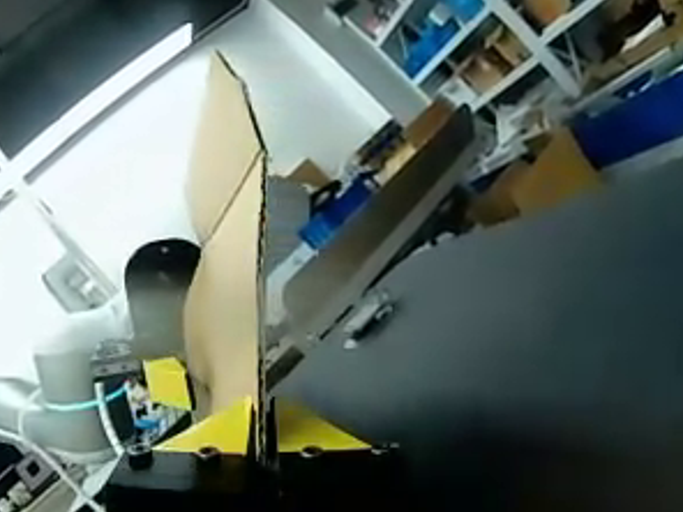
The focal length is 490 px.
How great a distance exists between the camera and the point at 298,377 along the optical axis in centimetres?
75.9

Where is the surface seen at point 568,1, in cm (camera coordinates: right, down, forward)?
(129.0, -133.3, 217.3)

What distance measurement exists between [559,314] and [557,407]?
0.10 m

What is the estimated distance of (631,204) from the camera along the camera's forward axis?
0.38 meters

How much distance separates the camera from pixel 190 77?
11.407 ft

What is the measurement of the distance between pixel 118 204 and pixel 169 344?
10.703 feet

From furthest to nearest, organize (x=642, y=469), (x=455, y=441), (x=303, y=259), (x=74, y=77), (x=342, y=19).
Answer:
(x=342, y=19)
(x=74, y=77)
(x=303, y=259)
(x=455, y=441)
(x=642, y=469)

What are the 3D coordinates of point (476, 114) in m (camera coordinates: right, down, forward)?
(1.086, -1.089, 3.617)

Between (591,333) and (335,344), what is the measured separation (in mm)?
503

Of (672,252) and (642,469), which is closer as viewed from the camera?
(642,469)

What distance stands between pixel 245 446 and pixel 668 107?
234.8 cm

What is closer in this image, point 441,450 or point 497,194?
point 441,450

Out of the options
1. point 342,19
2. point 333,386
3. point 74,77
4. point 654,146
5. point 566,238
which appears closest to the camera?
point 566,238

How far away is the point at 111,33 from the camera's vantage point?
3137 mm

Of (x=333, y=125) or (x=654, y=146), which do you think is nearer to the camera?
(x=654, y=146)

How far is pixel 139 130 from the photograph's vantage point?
10.850 ft

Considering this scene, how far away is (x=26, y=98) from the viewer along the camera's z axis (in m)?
2.89

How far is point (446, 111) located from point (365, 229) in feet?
3.01

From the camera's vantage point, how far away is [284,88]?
3.67m

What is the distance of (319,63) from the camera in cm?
370.0

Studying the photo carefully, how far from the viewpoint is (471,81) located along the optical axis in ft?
10.49

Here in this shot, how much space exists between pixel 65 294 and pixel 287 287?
836 mm

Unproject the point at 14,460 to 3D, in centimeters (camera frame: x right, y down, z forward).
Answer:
(-215.3, 145.2, 255.7)
